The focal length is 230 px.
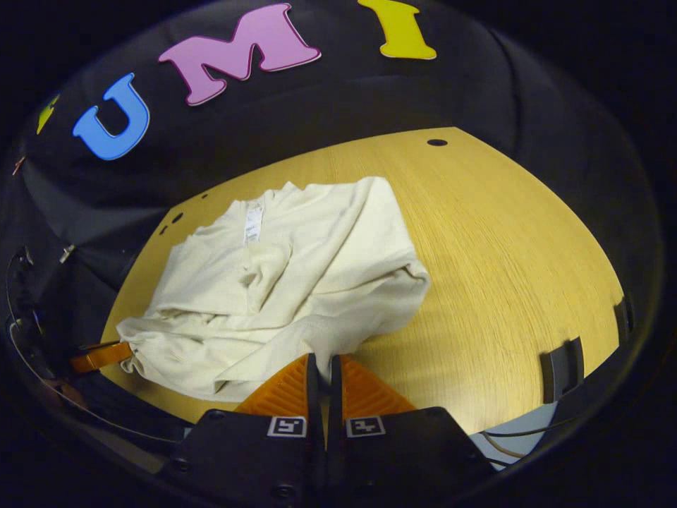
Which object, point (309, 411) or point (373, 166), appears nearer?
point (309, 411)

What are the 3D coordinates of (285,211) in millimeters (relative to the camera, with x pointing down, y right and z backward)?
(-98, -105, -437)

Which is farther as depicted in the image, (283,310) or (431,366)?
(283,310)

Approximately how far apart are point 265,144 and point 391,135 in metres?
0.388

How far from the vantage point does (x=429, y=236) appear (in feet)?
0.993

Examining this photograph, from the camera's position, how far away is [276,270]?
0.294 meters

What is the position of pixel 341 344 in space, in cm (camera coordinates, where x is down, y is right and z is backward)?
(7.4, 0.3, -15.1)

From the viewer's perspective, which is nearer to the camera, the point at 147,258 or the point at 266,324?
the point at 266,324

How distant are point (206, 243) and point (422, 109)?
74.0 centimetres

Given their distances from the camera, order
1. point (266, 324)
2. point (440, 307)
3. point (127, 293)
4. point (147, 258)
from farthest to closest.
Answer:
1. point (147, 258)
2. point (127, 293)
3. point (266, 324)
4. point (440, 307)

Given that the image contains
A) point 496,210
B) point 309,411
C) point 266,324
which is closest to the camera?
point 309,411

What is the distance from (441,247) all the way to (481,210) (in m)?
0.118

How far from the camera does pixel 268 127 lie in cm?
52.5

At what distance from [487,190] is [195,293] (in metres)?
0.532

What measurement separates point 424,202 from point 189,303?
0.411m

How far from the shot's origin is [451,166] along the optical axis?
16.33 inches

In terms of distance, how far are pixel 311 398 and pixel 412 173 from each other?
0.469 m

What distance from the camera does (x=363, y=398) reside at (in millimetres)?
85

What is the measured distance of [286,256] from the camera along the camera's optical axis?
31.6 cm

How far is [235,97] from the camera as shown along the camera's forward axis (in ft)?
1.308

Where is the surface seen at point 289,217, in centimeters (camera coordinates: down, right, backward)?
(-7.9, -9.3, -42.0)

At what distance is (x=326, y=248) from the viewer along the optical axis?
0.306 m

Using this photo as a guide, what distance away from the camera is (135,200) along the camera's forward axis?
0.596 metres
